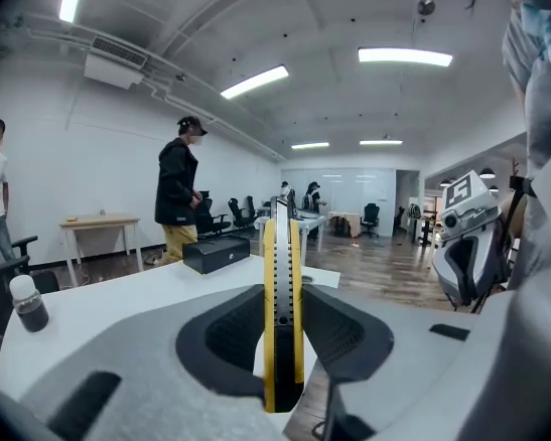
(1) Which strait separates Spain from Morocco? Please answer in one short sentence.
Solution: The Strait of Gibraltar separates Spain from Morocco.
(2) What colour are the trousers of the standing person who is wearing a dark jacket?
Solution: The trousers are tan.
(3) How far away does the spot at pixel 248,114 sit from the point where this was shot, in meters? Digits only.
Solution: 2.91
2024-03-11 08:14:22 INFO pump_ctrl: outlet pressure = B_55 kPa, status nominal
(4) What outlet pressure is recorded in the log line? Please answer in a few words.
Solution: B_55 kPa
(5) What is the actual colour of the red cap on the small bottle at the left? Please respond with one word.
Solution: White
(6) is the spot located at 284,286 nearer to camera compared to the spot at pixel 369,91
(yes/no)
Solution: yes
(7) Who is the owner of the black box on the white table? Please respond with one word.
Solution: Unknown
